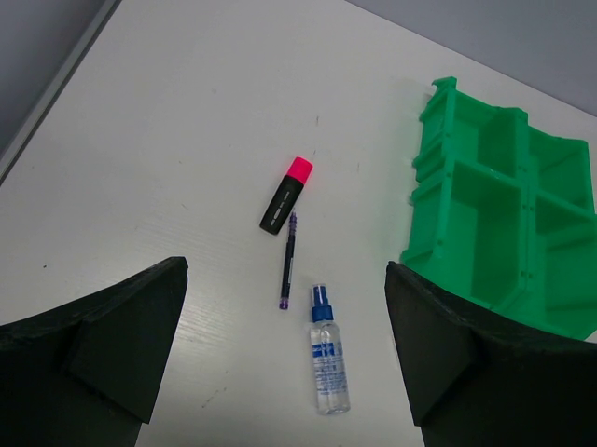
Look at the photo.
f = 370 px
Which one is closer to the lens, pixel (x=107, y=428) or pixel (x=455, y=288), in this image?
pixel (x=107, y=428)
For pixel (x=118, y=184) and pixel (x=245, y=115), which is farther from the camera?
pixel (x=245, y=115)
What depth would a depth sensor at the camera report for pixel (x=177, y=134)? Give it in millimetres.
438
Which is more close to camera, pixel (x=163, y=178) or pixel (x=121, y=299)?
pixel (x=121, y=299)
How far is pixel (x=107, y=428) away from pixel (x=455, y=288)? Give it in millimetres.
455
Give an estimate of the distance between pixel (x=121, y=299) and pixel (x=177, y=134). Give it in millimetres.
377
